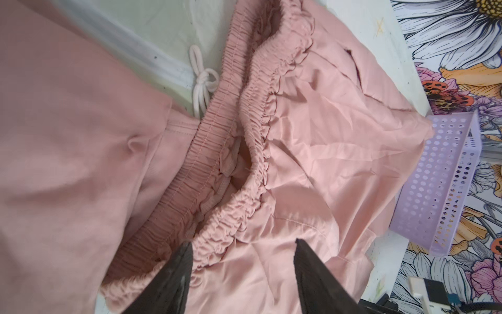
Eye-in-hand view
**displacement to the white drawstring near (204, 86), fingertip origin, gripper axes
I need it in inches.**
1 left; 3 up; 5 forward

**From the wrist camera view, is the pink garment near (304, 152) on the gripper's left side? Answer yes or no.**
No

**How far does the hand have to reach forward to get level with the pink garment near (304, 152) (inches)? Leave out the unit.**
5

